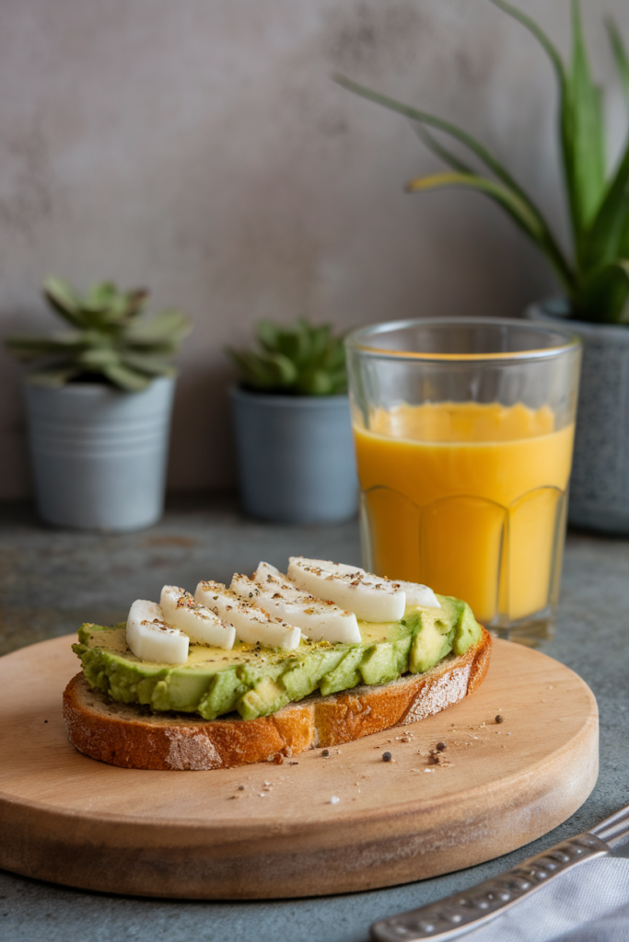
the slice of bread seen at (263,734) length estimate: 12.7 centimetres
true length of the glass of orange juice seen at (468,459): 12.6 centimetres
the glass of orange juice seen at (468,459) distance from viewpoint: 57.9 centimetres
